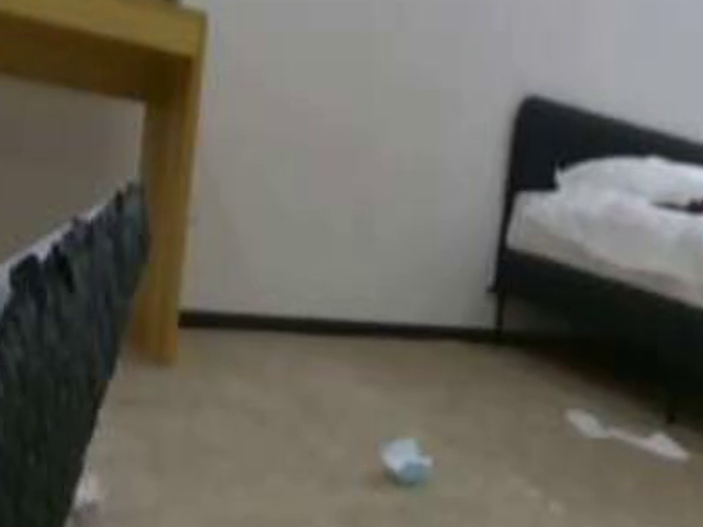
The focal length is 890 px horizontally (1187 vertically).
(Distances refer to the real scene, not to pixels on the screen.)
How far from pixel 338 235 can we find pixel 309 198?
0.163 metres

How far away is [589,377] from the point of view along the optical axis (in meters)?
3.475

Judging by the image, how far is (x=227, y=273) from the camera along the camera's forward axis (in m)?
3.150

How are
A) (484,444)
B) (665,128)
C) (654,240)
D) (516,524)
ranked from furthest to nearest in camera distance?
(665,128) → (654,240) → (484,444) → (516,524)

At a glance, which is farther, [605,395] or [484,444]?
[605,395]

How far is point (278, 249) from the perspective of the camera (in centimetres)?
324.1

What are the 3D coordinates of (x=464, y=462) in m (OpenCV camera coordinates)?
(0.290, 0.375, 2.238)

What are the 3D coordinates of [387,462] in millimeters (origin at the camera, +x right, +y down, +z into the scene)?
(88, 338, 2038)

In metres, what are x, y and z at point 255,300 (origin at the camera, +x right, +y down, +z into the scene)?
(-0.333, 0.094, 3.210)

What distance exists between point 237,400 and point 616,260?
150.9 cm

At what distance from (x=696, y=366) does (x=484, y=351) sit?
3.072ft

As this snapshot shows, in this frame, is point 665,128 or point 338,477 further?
point 665,128

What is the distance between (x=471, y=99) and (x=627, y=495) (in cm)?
170.9

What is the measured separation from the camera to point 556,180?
12.186 ft

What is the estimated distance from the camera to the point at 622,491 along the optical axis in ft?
7.266

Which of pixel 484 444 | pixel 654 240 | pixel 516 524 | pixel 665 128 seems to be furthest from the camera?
pixel 665 128

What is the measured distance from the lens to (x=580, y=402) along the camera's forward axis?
9.828ft

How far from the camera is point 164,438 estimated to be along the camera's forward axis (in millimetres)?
2080

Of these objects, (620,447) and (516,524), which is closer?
(516,524)

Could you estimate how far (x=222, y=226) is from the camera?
312.3 centimetres

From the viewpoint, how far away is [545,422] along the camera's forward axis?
272.9 cm

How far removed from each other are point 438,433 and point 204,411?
2.063ft

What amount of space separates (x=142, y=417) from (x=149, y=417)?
0.056 ft
